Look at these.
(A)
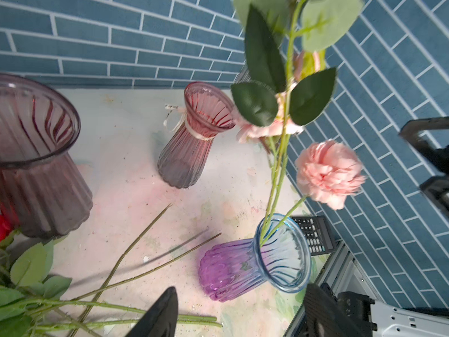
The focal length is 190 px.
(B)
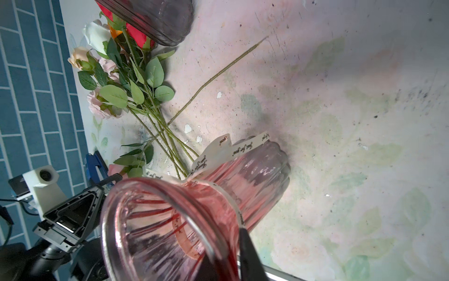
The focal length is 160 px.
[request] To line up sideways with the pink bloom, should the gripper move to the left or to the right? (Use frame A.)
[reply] right
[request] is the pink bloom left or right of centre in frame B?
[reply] left
